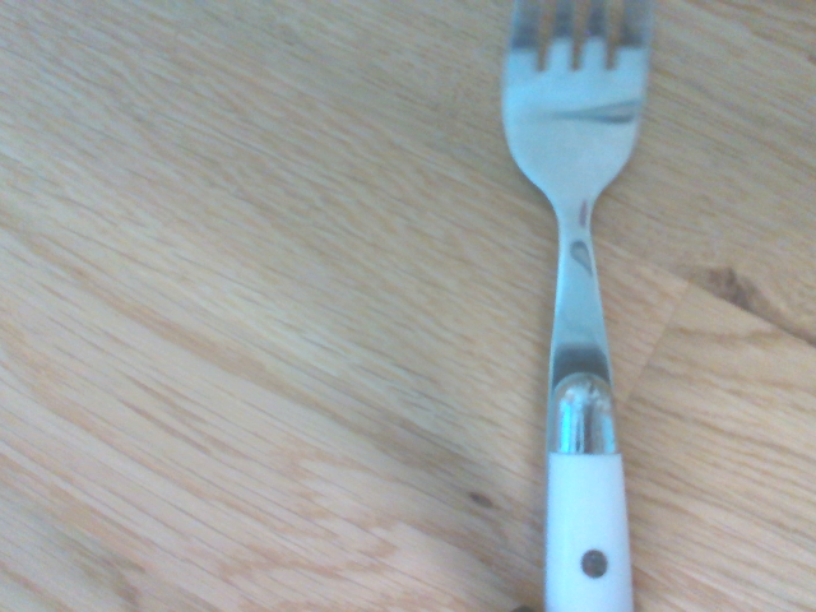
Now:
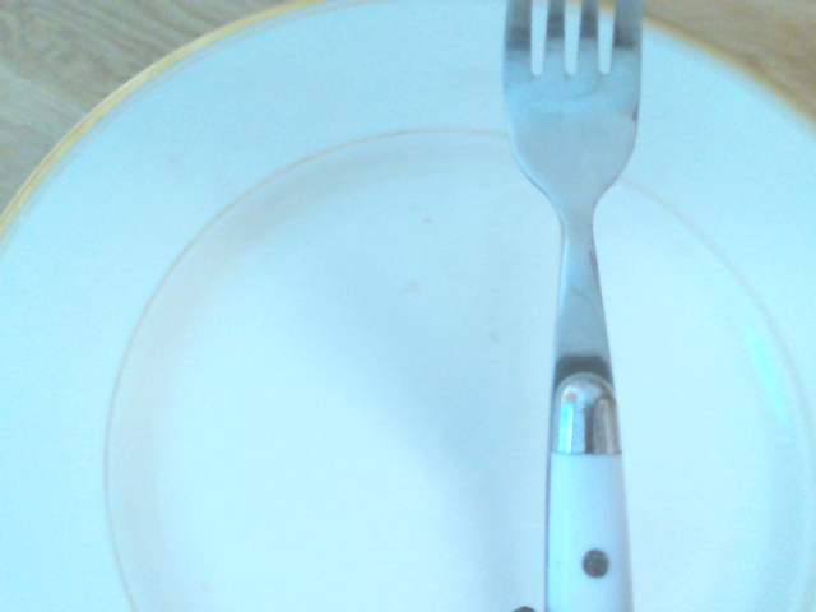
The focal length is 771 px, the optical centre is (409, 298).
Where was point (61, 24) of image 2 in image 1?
out of view
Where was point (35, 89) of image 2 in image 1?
out of view
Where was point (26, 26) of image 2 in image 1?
out of view
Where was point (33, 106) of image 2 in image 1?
out of view
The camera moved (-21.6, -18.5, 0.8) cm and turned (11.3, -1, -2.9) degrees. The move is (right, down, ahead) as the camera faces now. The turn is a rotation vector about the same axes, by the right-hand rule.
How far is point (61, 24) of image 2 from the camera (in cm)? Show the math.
Same point in image 1: out of view, so can't triangulate
Depth by eye ≈ 24.7 cm
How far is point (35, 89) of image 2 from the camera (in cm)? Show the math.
Same point in image 1: out of view, so can't triangulate
Depth by eye ≈ 24.2 cm
